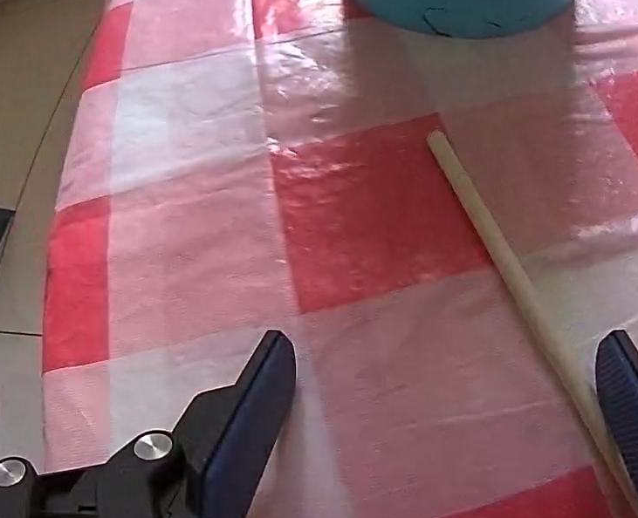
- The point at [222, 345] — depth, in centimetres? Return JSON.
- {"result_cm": 13.9}
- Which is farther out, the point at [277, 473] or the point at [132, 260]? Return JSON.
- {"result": "point at [132, 260]"}
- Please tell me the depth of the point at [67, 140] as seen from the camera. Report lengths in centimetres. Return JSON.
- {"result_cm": 82.9}
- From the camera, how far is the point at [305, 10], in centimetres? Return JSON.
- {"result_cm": 19.9}
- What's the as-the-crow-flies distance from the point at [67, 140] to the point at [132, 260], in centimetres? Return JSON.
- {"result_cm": 79.3}
